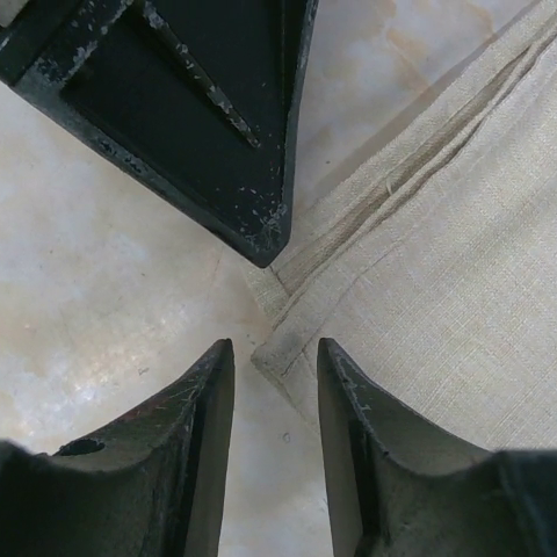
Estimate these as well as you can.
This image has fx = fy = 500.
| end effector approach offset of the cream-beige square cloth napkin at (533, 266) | 3.8 centimeters |
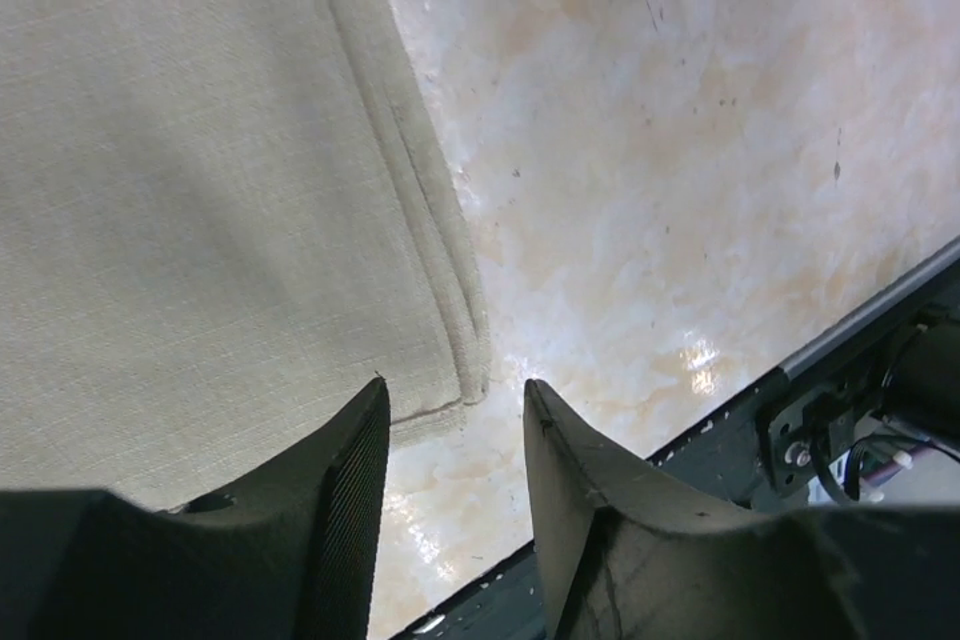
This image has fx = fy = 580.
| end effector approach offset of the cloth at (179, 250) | 3.0 centimeters |
